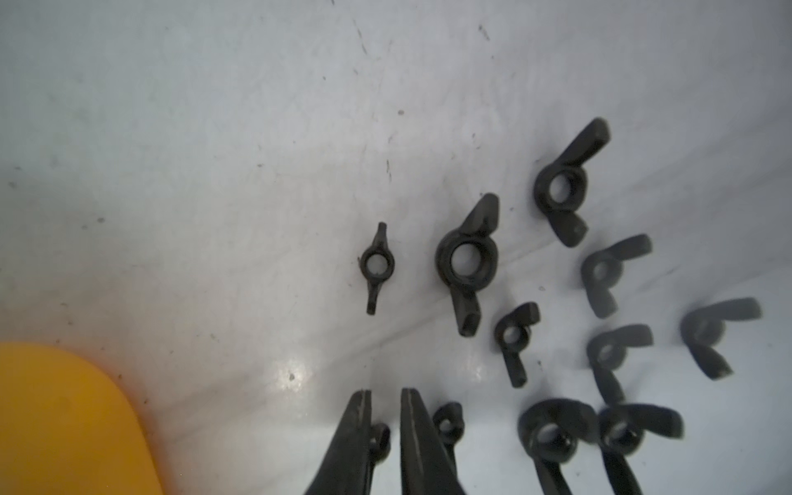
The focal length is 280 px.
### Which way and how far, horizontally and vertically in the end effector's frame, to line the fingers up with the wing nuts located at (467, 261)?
Right by 27 millimeters and up by 40 millimeters.

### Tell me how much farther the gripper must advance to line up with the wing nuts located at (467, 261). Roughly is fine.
23 millimeters.

